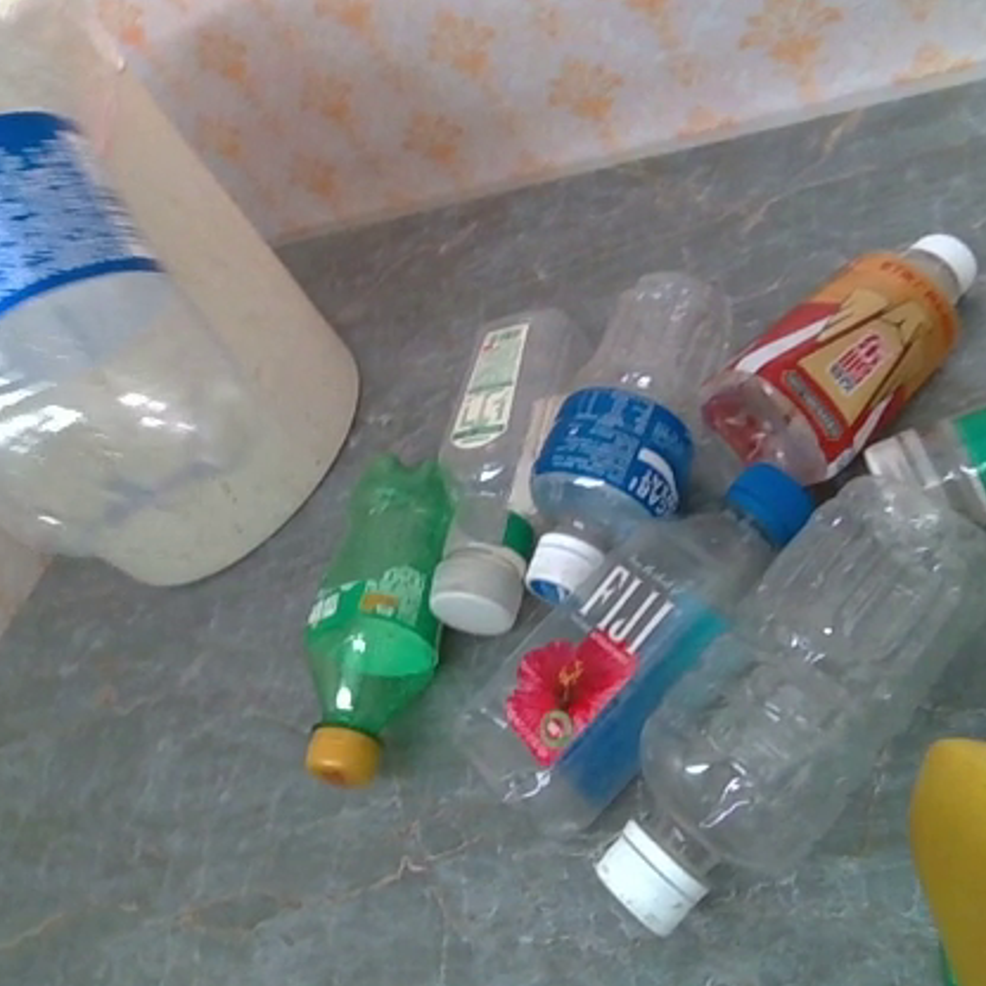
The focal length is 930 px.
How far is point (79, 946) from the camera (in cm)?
45.6
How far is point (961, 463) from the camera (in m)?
0.31
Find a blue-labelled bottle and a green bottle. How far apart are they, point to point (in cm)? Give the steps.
Blue-labelled bottle: pixel (612, 465), depth ≈ 38.1 cm
Green bottle: pixel (370, 634), depth ≈ 40.6 cm
Difference in the image plane ≈ 12.6 cm
Depth difference = 40.6 − 38.1 = 2.5 cm
Total distance = √(difference in the image plane² + depth difference²) = √(12.6² + 2.5²) = 12.8 cm
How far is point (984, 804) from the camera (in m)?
0.08
